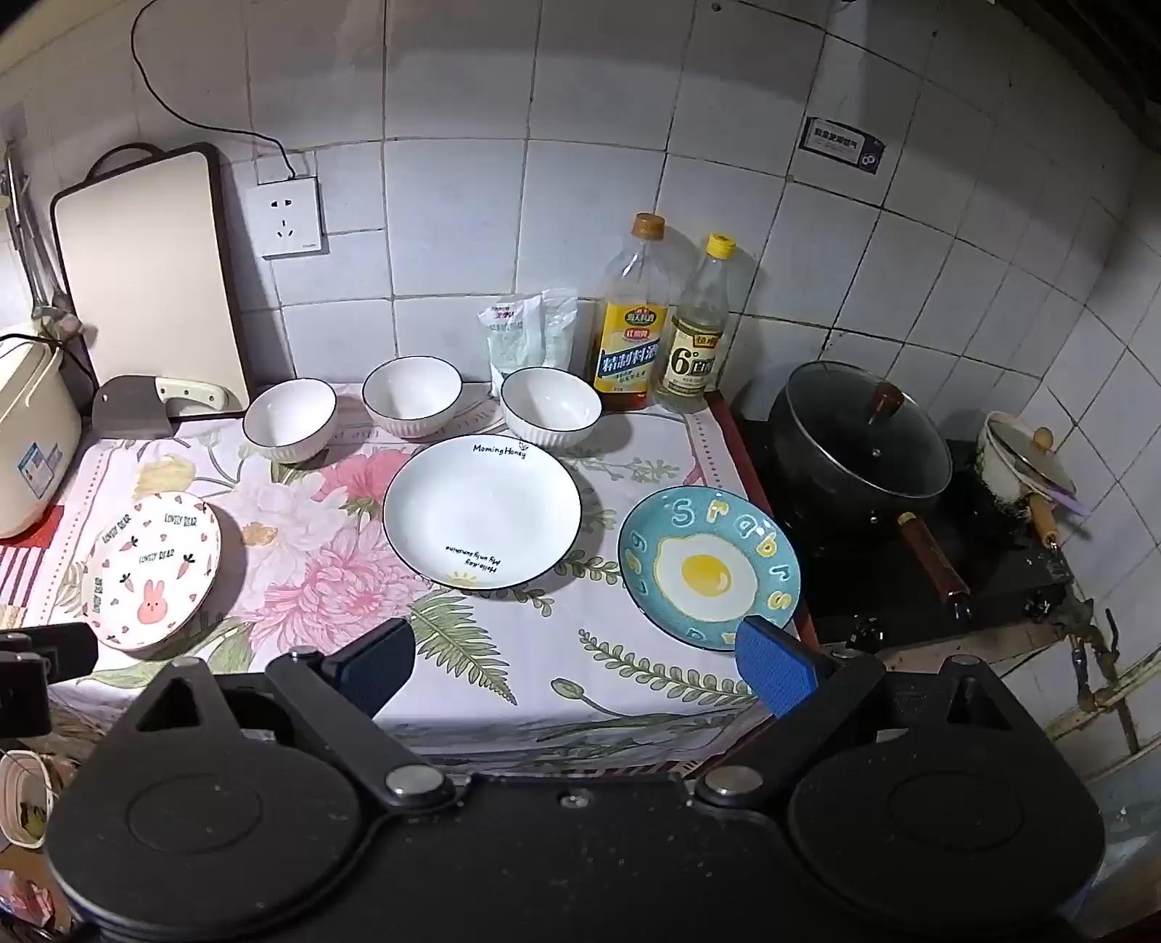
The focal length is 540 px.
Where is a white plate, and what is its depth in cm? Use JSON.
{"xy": [481, 512], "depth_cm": 57.3}
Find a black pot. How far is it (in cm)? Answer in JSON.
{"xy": [860, 456], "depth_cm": 56.4}
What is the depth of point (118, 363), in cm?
52.5
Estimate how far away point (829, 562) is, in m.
0.650
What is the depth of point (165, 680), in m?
0.070
